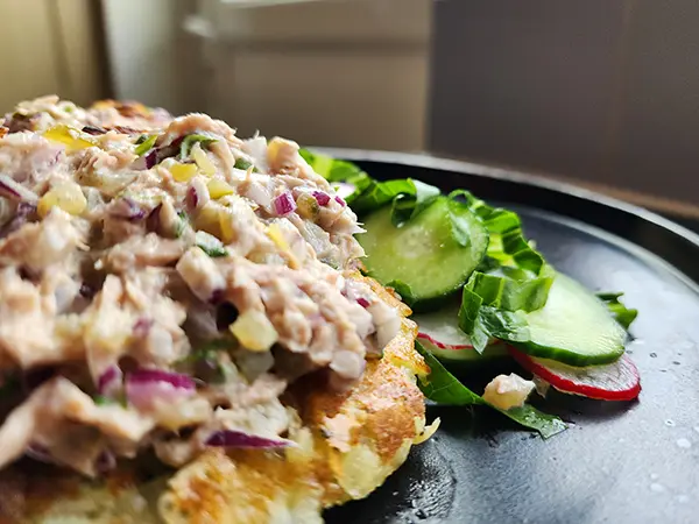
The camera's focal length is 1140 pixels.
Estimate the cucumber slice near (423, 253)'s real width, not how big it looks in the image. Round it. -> 4 cm.
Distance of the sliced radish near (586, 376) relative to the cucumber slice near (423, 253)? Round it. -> 7 cm.
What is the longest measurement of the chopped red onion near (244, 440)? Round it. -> 2 cm.
